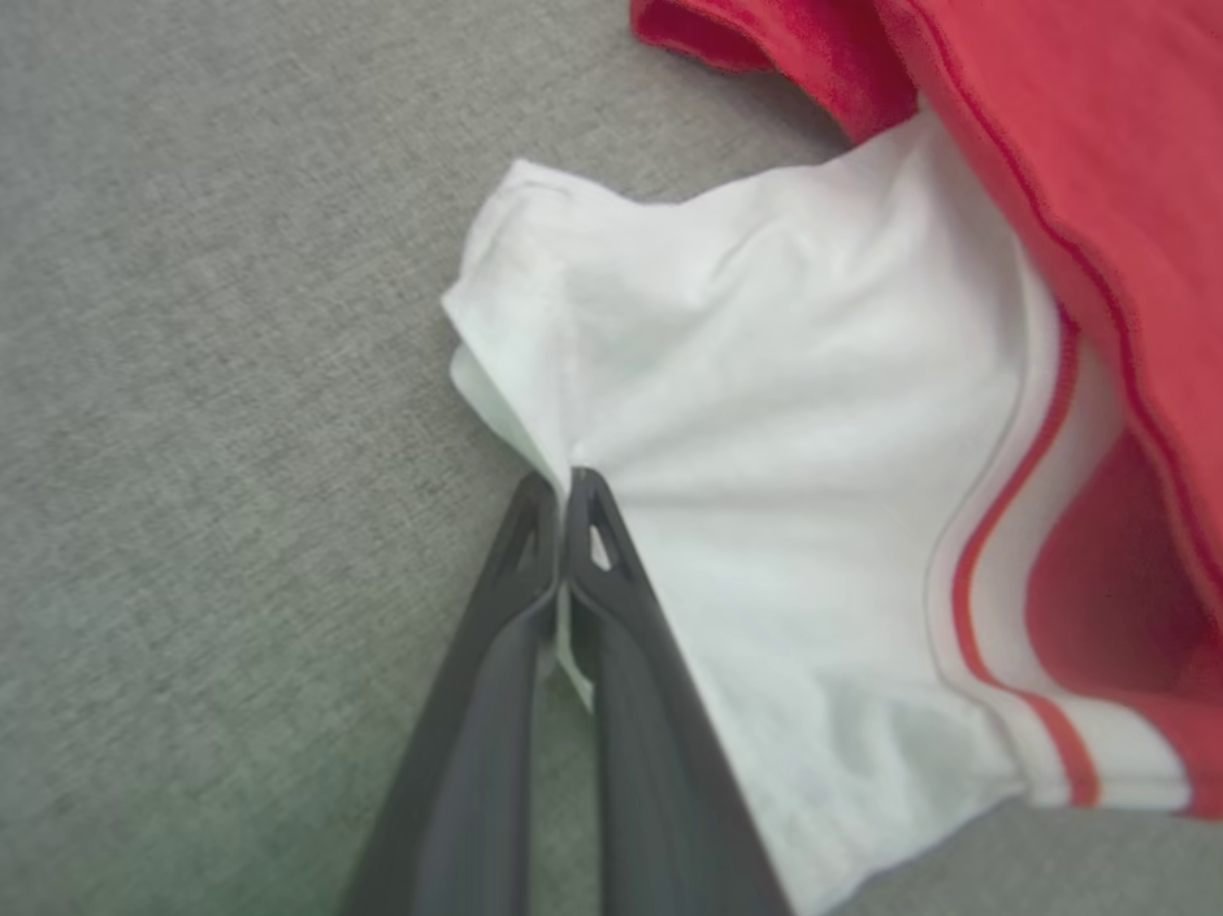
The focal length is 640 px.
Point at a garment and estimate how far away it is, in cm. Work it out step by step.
Position in the image: (780, 346)
Edges: (667, 205), (1052, 801)
Size in the image = sqrt((1052 - 667)^2 + (801 - 205)^2) = 710 px
Actual size: about 11.4 cm
Depth = focal length * actual size / size in the image = 640 * 11.4 / 710 = 10.3 cm
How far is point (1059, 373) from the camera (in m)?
0.11
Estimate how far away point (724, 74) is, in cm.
14.4
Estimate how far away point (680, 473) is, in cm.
10.4
